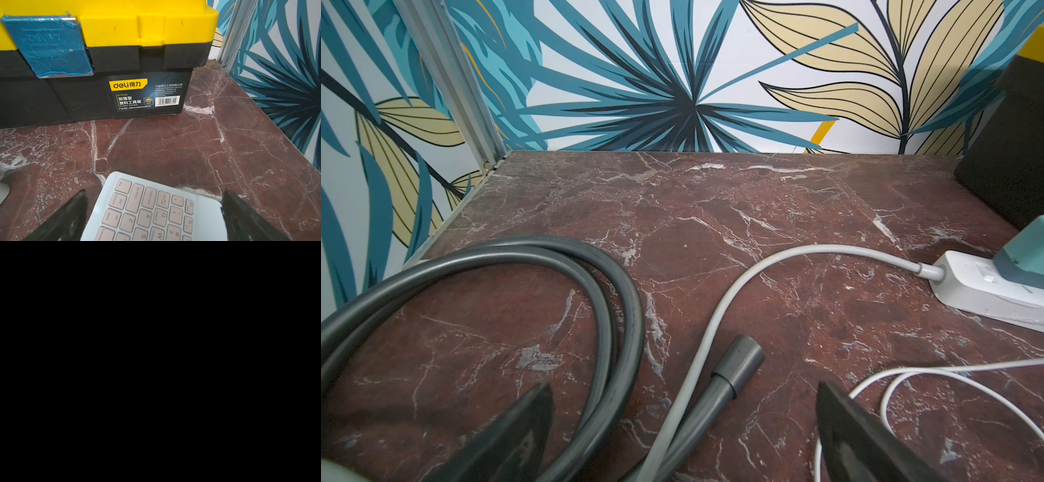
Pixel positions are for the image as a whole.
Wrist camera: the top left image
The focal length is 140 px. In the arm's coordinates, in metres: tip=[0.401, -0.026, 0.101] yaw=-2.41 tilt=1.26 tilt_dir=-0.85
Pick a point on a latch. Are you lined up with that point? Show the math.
Latch: pixel (48, 44)
Spot straight below the gripper: (153, 222)
Gap right in the picture: about -0.108 m
Gap up in the picture: about 0.113 m
Picture right, in the arm's axes = (cos(yaw), sin(yaw)) = (cos(-2.41), sin(-2.41)) = (-0.744, -0.668)
Picture up, in the arm's axes = (-sin(yaw), cos(yaw)) = (0.668, -0.744)
Move = gap right * picture right + gap up * picture up = -0.108 * (-0.744, -0.668) + 0.113 * (0.668, -0.744) = (0.156, -0.012) m
Target = tip + move = (0.401, -0.026) + (0.156, -0.012) = (0.557, -0.038) m
Length of the move = sqrt(0.156^2 + (-0.012)^2) = 0.156 m
Lined up (within 0.02 m)? 0.156 >= 0.02, so no
